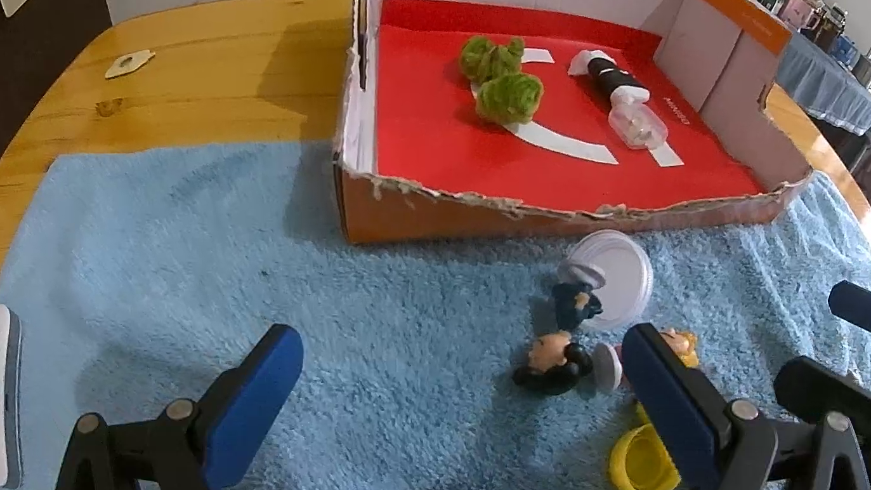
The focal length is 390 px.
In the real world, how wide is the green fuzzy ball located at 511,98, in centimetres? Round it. roughly 4 cm
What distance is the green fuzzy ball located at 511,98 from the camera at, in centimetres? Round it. roughly 20 cm
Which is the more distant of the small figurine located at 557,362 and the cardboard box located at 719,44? the cardboard box
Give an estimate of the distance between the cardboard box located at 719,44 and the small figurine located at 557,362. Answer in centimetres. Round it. roughly 29 cm
